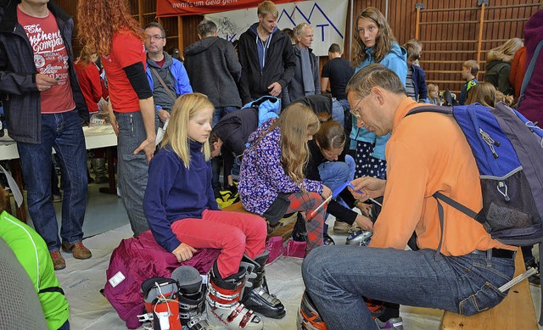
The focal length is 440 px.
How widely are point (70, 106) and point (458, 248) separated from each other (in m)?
2.37

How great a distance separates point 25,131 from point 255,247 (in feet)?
4.94

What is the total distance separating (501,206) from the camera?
1.25m

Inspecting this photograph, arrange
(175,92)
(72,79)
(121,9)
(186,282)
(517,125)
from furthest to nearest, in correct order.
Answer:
(175,92), (72,79), (121,9), (186,282), (517,125)

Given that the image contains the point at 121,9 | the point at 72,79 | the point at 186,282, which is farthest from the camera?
the point at 72,79

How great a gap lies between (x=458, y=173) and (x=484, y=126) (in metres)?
0.16

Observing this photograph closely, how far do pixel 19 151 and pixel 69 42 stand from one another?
2.39 feet

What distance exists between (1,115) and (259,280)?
2.73 meters

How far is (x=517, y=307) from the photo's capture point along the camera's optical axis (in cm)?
155

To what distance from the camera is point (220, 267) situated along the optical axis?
1.96 meters

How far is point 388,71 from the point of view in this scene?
157 centimetres

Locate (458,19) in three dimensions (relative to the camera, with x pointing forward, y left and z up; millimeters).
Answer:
(7535, -3191, 2489)

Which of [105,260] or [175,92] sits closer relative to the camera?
[105,260]

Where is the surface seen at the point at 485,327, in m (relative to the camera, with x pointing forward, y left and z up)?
(1.39, -0.68, -0.51)

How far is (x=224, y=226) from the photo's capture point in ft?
6.63

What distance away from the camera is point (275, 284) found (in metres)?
2.49

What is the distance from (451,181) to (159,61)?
264 centimetres

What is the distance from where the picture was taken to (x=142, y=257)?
204cm

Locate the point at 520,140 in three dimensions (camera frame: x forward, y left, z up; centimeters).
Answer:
(125, -70, 7)

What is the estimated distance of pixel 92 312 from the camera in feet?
7.19

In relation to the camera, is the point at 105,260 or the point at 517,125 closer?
the point at 517,125

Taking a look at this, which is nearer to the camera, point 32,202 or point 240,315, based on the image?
point 240,315

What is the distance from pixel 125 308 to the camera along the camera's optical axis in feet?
6.57
